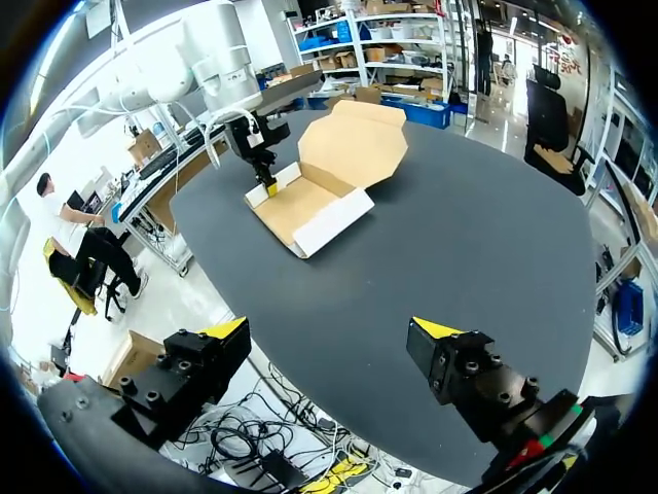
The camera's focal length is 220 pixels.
- viewer distance to the spot at pixel (430, 245): 30cm.
- distance from camera to the spot at pixel (363, 390): 21cm.
- the spot at pixel (363, 390) to the spot at pixel (327, 237) straight line: 21cm.
